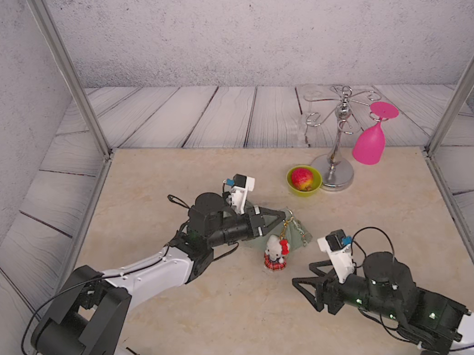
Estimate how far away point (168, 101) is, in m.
1.127
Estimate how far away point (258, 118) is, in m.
1.174
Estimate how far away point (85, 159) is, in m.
1.120
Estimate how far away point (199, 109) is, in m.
1.143
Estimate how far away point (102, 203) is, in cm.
109.7
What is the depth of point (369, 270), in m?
0.564
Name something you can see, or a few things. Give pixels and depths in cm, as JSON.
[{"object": "green bowl", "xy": [304, 181], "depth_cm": 106.8}, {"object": "silver glass rack stand", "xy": [334, 171], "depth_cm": 114.6}, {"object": "pink wine glass", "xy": [368, 147], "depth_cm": 99.1}, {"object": "red apple", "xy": [302, 178], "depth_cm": 107.7}]
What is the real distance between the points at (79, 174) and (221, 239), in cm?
62.2
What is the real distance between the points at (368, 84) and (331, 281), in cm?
68.1
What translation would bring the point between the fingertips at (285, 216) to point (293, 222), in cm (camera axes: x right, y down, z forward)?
2.1, 1.8, 1.6
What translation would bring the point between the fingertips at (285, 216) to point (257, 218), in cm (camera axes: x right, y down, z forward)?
-6.5, 0.0, -4.3
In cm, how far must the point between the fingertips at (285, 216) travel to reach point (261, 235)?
8.4
